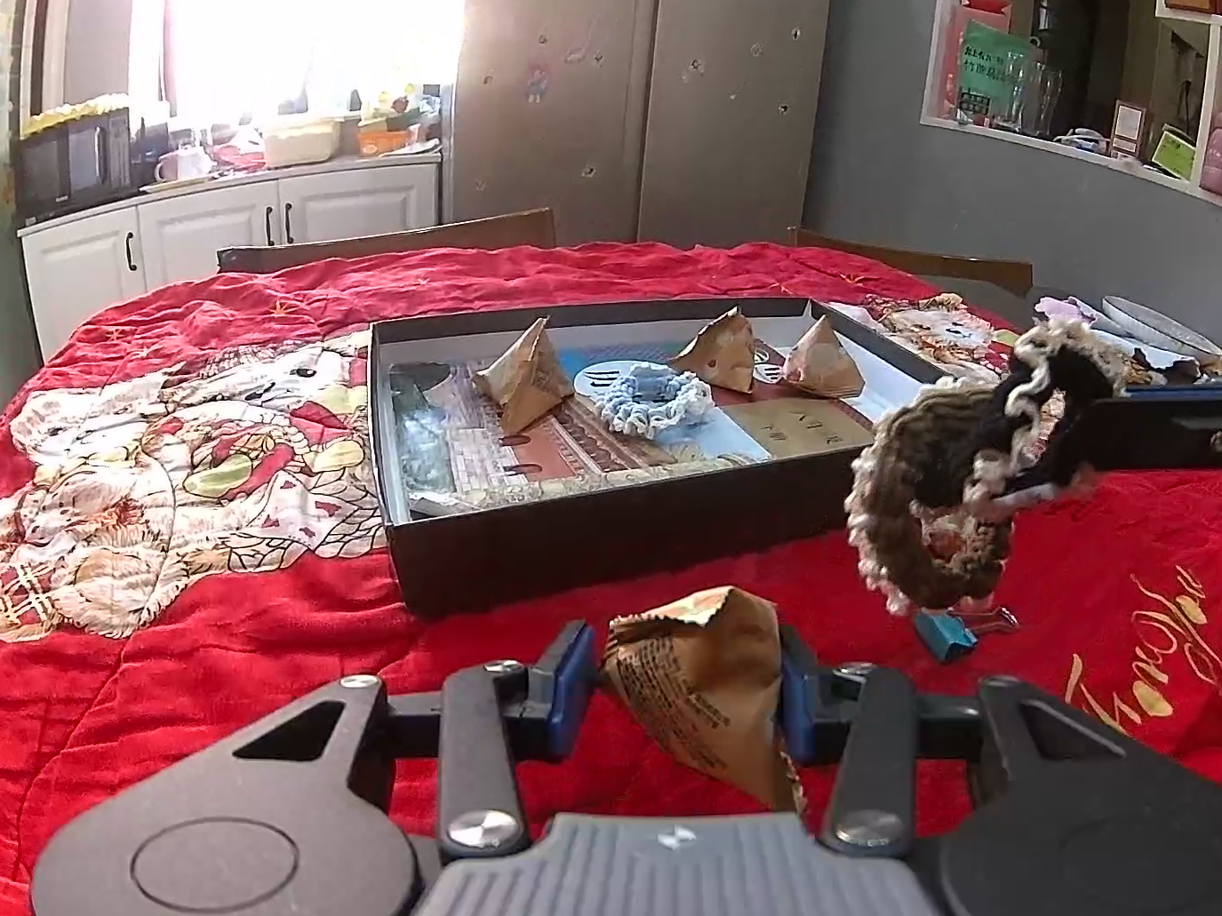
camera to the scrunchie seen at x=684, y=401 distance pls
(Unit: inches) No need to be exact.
approx. 13 inches
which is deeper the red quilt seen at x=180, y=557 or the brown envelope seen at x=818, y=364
the brown envelope
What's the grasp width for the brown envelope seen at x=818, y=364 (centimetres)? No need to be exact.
approx. 4 centimetres
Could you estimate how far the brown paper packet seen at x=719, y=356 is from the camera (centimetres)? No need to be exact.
approx. 39 centimetres
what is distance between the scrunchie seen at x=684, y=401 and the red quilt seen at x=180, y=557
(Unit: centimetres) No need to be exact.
approx. 25 centimetres
